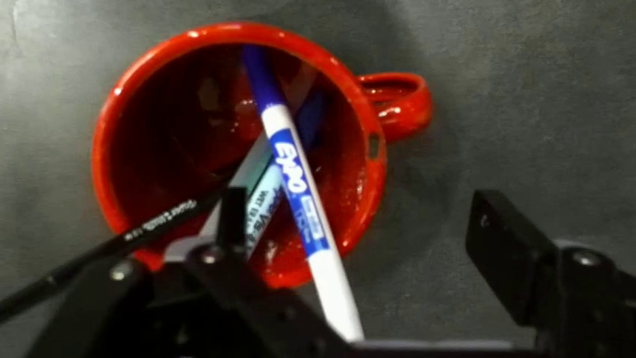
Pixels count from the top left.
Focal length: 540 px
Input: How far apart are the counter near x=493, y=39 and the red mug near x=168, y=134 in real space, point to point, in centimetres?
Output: 14.8
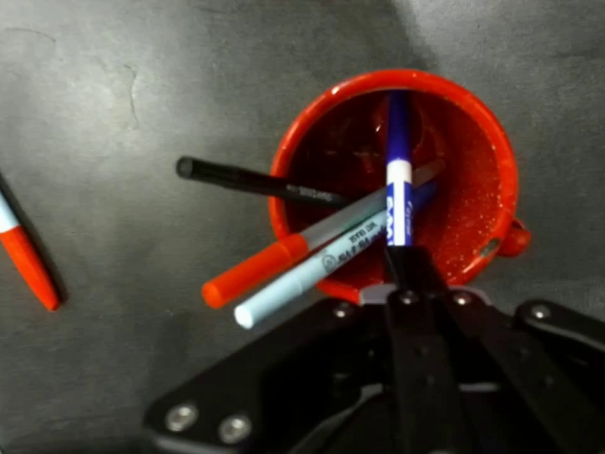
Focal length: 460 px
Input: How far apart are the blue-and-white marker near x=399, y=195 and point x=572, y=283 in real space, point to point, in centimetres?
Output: 15.6
